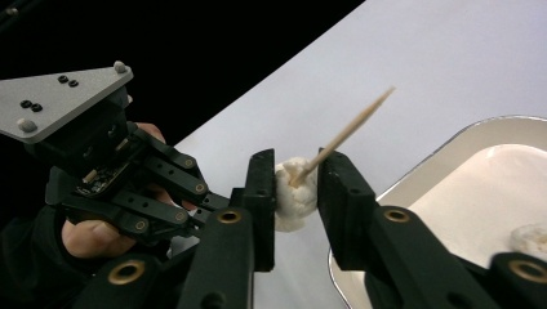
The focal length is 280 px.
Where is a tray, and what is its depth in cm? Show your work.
Location: (474, 189)
Edges: (446, 141), (515, 226)
Size in the image = √((515 − 446)² + (226 − 141)²) = 109 px
Real size ≈ 6.2 cm
Depth = focal length × real size ÷ size in the image = 280 × 6.2 ÷ 109 = 15.9 cm
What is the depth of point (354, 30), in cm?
43.1
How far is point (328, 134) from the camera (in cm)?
28.6
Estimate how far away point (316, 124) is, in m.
0.310
